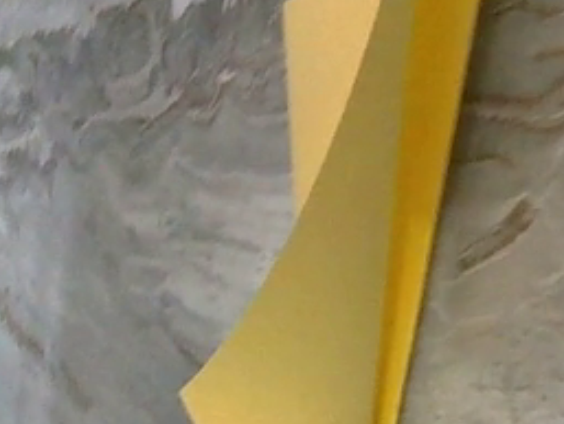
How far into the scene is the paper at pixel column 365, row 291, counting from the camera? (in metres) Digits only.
0.169
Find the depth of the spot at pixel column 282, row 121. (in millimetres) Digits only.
234
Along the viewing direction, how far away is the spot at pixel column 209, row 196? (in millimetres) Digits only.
267
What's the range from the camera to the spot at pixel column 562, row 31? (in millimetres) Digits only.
155
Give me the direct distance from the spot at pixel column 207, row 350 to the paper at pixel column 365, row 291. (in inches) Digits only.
4.4
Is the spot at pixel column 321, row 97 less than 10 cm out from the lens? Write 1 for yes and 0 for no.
0
